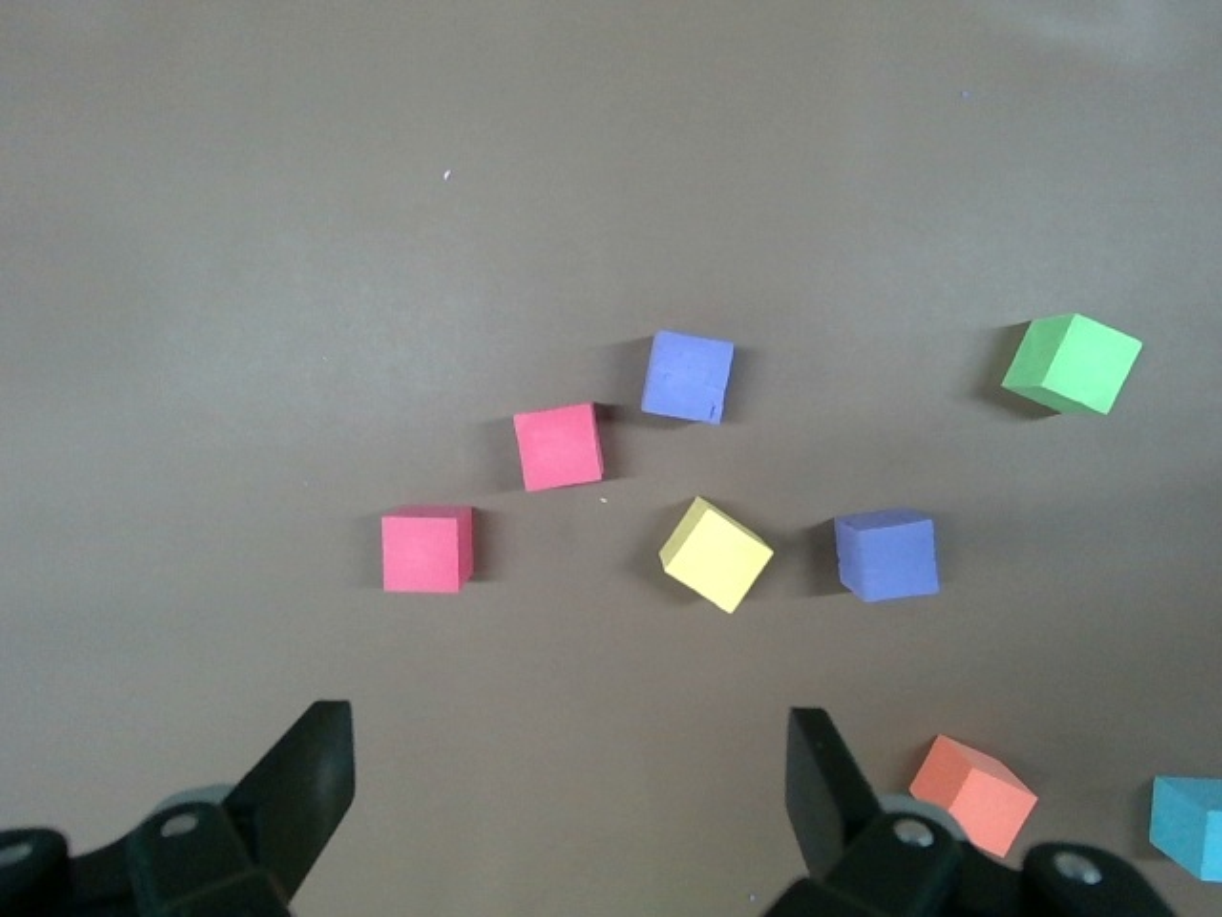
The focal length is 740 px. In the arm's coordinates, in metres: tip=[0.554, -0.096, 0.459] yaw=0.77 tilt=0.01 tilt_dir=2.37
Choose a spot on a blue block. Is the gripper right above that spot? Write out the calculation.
Blue block: pixel (690, 367)
Spot straight below the gripper: (606, 497)
Gap right in the picture ≈ 0.066 m
Gap up in the picture ≈ 0.104 m
Picture right, in the arm's axes = (cos(yaw), sin(yaw)) = (cos(0.77), sin(0.77)) = (0.718, 0.696)
Picture up, in the arm's axes = (-sin(yaw), cos(yaw)) = (-0.696, 0.718)
Move = gap right × picture right + gap up × picture up = 0.066 × (0.718, 0.696) + 0.104 × (-0.696, 0.718) = (-0.025, 0.121) m
New position = tip + move = (0.554, -0.096) + (-0.025, 0.121) = (0.529, 0.025) m
Distance to move = √((-0.025)² + 0.121²) = 0.124 m
Lined up (within 0.02 m)? 0.124 ≥ 0.02, so no
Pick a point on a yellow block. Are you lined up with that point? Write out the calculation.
Yellow block: pixel (715, 554)
Spot straight below the gripper: (606, 497)
Gap right in the picture ≈ 0.085 m
Gap up in the picture ≈ -0.039 m
Picture right, in the arm's axes = (cos(yaw), sin(yaw)) = (cos(0.77), sin(0.77)) = (0.718, 0.696)
Picture up, in the arm's axes = (-sin(yaw), cos(yaw)) = (-0.696, 0.718)
Move = gap right × picture right + gap up × picture up = 0.085 × (0.718, 0.696) + (-0.039) × (-0.696, 0.718) = (0.088, 0.031) m
New position = tip + move = (0.554, -0.096) + (0.088, 0.031) = (0.642, -0.065) m
Distance to move = √(0.088² + 0.031²) = 0.093 m
Lined up (within 0.02 m)? 0.093 ≥ 0.02, so no
